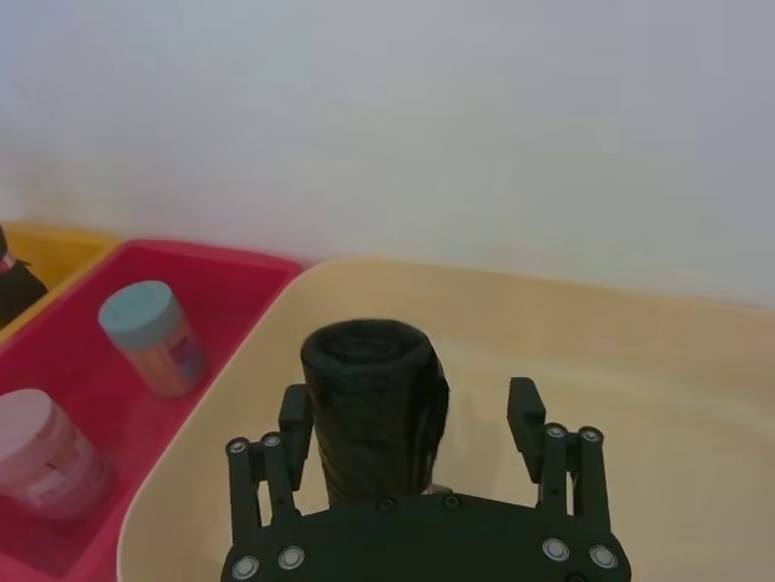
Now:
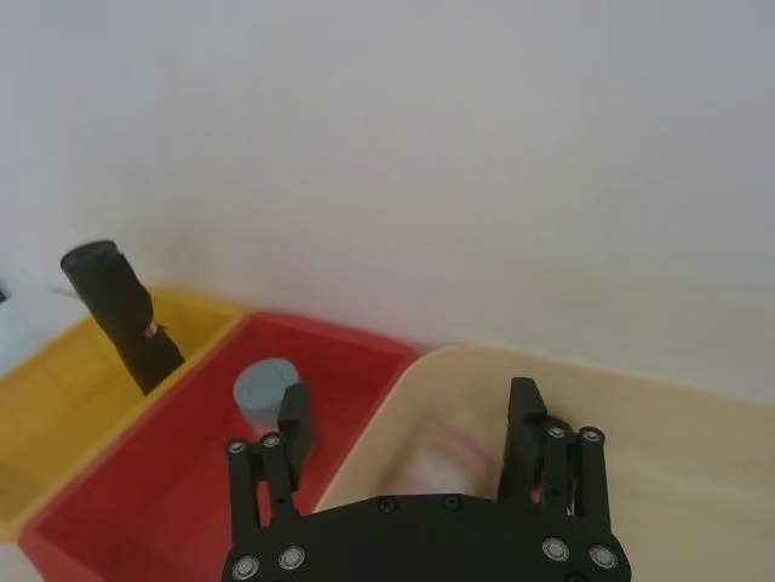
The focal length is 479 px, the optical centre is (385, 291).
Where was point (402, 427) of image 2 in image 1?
[288, 342]
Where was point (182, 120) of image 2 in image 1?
[0, 1]
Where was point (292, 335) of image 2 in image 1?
[172, 261]
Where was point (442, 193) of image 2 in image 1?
[309, 84]
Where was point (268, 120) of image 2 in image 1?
out of view
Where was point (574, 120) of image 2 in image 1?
out of view
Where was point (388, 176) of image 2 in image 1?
[249, 66]
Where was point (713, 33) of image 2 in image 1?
out of view
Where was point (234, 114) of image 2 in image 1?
out of view
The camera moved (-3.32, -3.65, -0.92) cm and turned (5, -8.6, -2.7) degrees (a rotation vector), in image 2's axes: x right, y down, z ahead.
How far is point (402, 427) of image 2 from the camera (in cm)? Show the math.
Same point in image 1: (288, 342)
Lens distortion: small
Without the rotation = (288, 342) rotated by (-5, 8.6, 2.7) degrees = (357, 380)
Shift in y = 380 - 427 = -47 px
Pixels from centre = 380 - 291 = 89 px
Depth = (focal length · move down - pixels from centre · move ahead) / shift = (479 · (-3.65) - 89 · (-0.92)) / (-47) = (-1748.35 - (-81.88)) / (-47) = -1666.47 / (-47) = 35.5 cm
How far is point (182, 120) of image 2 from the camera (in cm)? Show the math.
Same point in image 1: (0, 1)
Lens distortion: small
Without the rotation = (0, 1) rotated by (-5, 8.6, 2.7) degrees = (131, 66)
Shift in y = 66 - 120 = -54 px
Pixels from centre = 66 - 291 = -225 px
Depth = (focal length · move down - pixels from centre · move ahead) / shift = (479 · (-3.65) - (-225) · (-0.92)) / (-54) = (-1748.35 - 207) / (-54) = -1955.35 / (-54) = 36.2 cm
